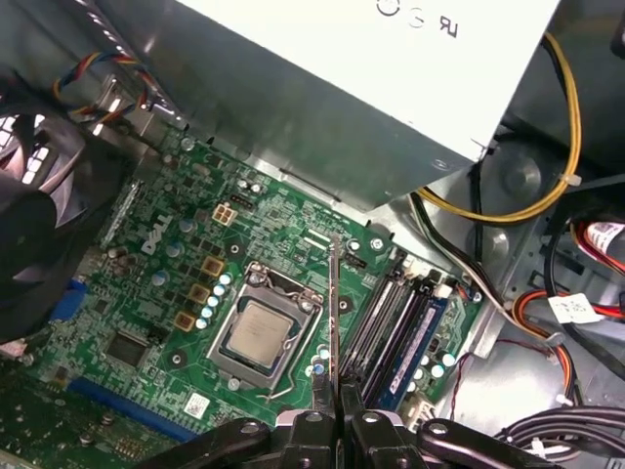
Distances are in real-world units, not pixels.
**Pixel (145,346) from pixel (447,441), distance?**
19.4 centimetres

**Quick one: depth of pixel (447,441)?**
9.2 centimetres

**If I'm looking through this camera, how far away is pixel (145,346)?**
23.2 centimetres

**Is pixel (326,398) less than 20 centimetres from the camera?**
yes

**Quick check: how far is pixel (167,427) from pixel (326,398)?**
14.5 centimetres

